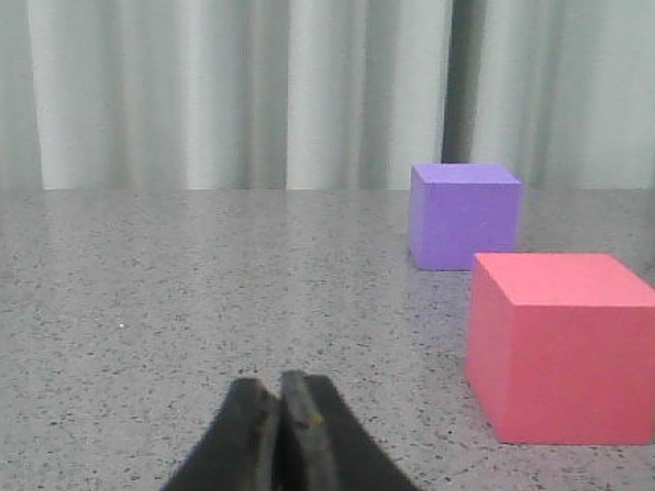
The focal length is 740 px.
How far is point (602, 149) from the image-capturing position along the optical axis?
747 mm

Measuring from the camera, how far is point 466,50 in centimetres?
71.1

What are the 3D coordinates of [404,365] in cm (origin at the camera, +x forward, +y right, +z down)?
(36.3, 3.7, 5.9)

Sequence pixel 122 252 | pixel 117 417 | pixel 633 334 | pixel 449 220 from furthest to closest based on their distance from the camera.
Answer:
1. pixel 122 252
2. pixel 449 220
3. pixel 117 417
4. pixel 633 334

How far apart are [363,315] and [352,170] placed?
1.094ft

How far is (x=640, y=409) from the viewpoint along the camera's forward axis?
301mm

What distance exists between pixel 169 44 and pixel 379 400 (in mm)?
464

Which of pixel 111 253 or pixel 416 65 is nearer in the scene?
pixel 111 253

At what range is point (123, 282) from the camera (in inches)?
18.18

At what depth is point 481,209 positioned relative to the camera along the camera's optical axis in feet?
1.588

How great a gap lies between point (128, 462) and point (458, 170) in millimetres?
318

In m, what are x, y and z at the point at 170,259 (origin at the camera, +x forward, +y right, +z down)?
(0.505, -0.108, 0.010)

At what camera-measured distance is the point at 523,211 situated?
64.2 cm

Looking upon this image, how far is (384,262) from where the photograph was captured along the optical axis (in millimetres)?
507

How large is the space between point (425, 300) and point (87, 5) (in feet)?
1.406

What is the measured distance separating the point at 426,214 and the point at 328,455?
0.405 m

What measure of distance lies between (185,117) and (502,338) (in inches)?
18.42

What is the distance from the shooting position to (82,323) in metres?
0.400

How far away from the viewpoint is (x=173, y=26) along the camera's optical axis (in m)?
0.674

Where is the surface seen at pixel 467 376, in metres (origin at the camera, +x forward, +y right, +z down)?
(0.352, 0.065, 0.061)

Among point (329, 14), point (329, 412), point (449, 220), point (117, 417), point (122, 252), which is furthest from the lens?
point (329, 14)

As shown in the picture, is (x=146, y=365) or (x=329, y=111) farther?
(x=329, y=111)

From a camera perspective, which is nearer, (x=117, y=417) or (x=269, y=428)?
(x=269, y=428)
